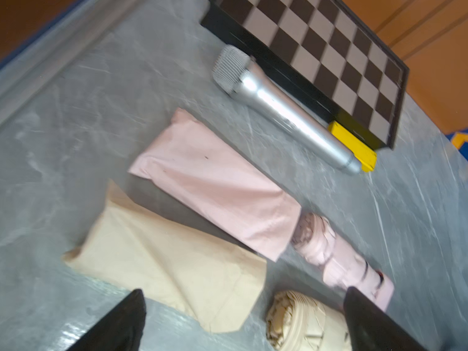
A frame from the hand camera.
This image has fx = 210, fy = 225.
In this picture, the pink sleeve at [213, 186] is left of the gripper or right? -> left
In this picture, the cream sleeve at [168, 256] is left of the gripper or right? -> left
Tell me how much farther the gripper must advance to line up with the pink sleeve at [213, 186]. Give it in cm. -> 13.7 cm
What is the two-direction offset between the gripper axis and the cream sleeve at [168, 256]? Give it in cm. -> 6.8 cm to the left / 4.9 cm down
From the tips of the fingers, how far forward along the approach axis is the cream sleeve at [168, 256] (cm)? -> 7.3 cm
